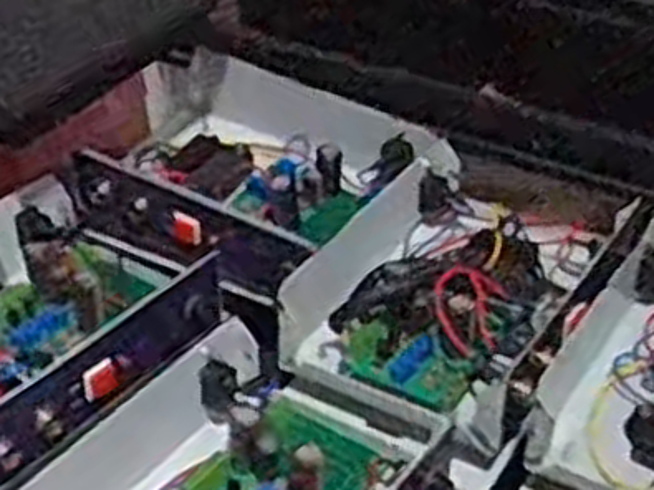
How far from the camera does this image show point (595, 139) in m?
0.847

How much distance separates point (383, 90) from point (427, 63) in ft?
0.168

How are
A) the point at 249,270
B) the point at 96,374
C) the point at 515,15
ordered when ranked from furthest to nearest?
1. the point at 515,15
2. the point at 249,270
3. the point at 96,374

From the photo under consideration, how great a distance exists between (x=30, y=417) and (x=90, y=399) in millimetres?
37

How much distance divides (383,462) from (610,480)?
12.1 cm

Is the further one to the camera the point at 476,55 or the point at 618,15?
the point at 476,55

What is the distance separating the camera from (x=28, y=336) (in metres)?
0.725

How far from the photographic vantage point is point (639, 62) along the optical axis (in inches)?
31.46

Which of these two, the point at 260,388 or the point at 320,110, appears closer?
the point at 260,388

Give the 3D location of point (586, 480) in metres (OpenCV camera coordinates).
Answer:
(0.136, 0.123, 0.619)

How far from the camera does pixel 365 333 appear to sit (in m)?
0.697

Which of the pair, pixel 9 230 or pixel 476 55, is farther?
pixel 476 55

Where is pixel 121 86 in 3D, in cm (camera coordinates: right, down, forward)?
(-14.0, -10.9, 84.4)

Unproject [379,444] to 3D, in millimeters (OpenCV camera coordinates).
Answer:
(29, 110, 664)

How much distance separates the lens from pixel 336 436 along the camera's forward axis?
665 millimetres

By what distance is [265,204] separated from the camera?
2.674 feet

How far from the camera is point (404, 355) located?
69.0cm

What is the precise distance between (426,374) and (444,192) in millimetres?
158

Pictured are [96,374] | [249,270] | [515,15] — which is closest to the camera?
[96,374]

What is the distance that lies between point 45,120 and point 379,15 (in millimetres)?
276

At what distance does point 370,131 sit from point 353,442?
0.865ft

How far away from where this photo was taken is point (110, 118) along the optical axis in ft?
2.724

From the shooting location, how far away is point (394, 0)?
91.1 centimetres
